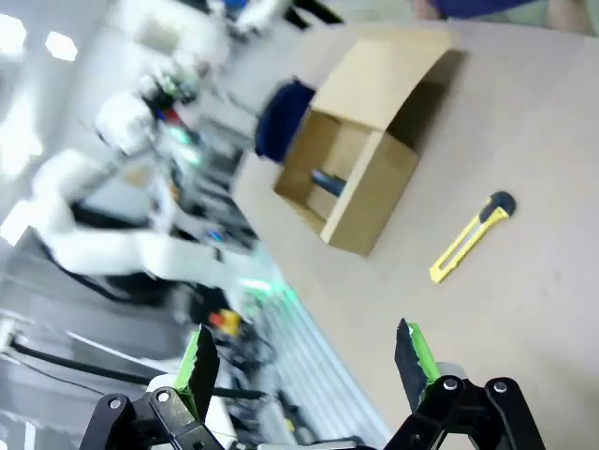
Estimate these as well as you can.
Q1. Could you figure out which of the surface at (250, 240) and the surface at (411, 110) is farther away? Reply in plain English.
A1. Between the surface at (411, 110) and the surface at (250, 240), the one that lies farther from the camera is the surface at (250, 240).

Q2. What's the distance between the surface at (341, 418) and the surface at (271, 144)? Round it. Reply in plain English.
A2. Measured in 3D, the distance from the surface at (341, 418) to the surface at (271, 144) is 26 inches.

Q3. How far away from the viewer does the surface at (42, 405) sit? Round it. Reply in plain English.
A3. The surface at (42, 405) appears at a camera distance of 87 inches.

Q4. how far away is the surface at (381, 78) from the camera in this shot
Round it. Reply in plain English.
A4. The estimated depth of the surface at (381, 78) from the camera is 20 inches.

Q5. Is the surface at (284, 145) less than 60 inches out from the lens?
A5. Yes.

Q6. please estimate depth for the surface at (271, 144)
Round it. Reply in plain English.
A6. Relative to the camera, the surface at (271, 144) sits at a depth of 32 inches.

